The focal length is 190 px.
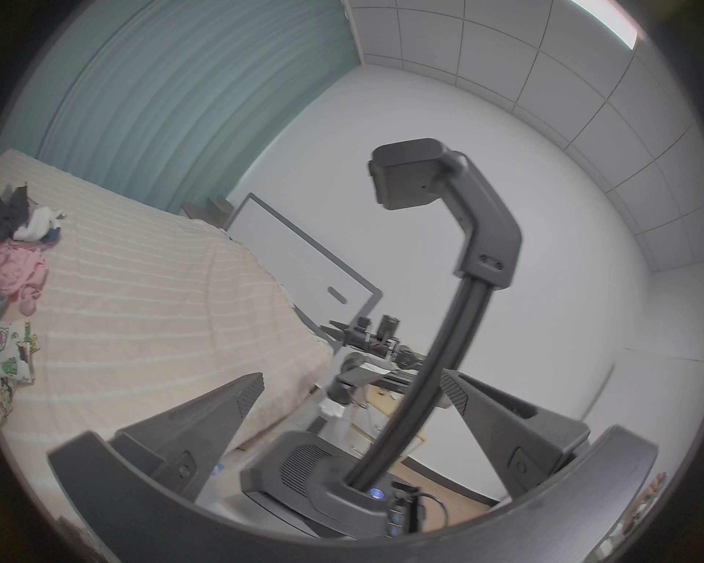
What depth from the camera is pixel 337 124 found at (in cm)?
141.3

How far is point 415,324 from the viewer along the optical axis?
107.5 cm

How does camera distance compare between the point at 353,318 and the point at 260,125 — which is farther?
the point at 260,125

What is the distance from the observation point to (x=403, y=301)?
1110 millimetres

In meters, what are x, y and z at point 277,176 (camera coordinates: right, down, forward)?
(-0.651, -0.917, 1.471)

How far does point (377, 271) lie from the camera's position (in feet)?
3.838

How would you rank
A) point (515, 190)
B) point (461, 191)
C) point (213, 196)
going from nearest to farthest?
point (461, 191), point (515, 190), point (213, 196)

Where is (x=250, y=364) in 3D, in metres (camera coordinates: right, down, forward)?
(-0.344, 0.286, 0.573)

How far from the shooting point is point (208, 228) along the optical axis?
4.151ft

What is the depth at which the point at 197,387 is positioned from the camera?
356 mm

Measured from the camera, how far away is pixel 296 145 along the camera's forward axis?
148.0 centimetres

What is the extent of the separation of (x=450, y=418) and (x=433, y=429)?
5.48 inches

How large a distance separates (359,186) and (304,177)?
485 millimetres

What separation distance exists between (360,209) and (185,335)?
1.184m

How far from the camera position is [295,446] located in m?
0.252

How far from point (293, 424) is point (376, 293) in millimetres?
861

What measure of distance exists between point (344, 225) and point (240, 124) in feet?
4.495

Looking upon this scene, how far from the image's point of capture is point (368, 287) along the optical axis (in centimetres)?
115.8

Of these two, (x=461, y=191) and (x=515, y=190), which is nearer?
(x=461, y=191)

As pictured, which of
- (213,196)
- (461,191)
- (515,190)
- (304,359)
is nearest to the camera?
(461,191)

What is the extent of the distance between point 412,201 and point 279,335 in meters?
0.794

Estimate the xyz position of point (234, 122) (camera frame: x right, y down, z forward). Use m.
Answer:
(-1.002, -1.361, 1.163)

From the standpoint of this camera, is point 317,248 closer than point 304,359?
No
